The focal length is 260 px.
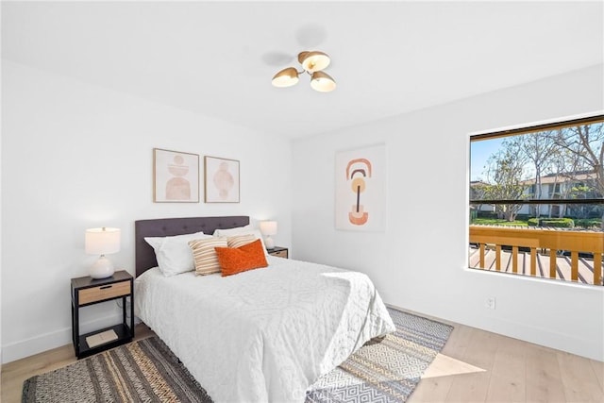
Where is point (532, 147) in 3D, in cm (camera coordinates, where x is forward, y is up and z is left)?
(270, 55, -237)

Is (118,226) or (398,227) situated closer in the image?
(118,226)

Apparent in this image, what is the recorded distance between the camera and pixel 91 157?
2.57 m

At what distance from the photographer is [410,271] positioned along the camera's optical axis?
3270 millimetres

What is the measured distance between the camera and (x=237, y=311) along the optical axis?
5.62ft

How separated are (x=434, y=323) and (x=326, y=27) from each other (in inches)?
119

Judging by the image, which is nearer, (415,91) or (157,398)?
(157,398)

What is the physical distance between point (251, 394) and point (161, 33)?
2.33 metres

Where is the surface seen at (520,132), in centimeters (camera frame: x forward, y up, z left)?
(273, 71, -227)

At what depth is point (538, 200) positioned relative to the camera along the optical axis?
2635 millimetres

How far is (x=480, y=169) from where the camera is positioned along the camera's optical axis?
117 inches

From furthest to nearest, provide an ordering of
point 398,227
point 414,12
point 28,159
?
point 398,227, point 28,159, point 414,12

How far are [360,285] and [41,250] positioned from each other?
2.81m

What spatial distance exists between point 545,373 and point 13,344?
429 centimetres

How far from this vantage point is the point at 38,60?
2160 millimetres

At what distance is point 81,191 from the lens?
250cm

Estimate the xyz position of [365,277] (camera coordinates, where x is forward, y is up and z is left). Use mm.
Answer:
(2457, -714, -595)

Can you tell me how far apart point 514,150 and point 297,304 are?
110 inches

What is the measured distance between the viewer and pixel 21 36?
6.07 ft

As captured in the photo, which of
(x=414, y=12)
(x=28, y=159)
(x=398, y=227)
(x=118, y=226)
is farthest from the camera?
(x=398, y=227)

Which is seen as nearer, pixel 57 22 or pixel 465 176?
pixel 57 22

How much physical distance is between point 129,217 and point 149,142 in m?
0.86

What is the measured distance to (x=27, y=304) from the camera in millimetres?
2256
